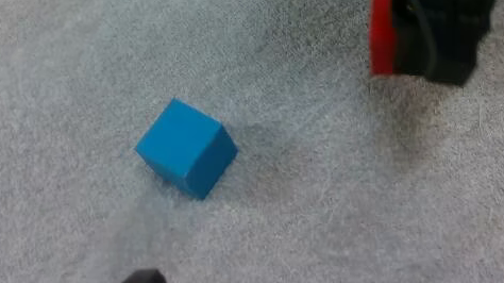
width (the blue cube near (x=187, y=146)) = 3.9 cm
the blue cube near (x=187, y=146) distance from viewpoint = 28.9 cm
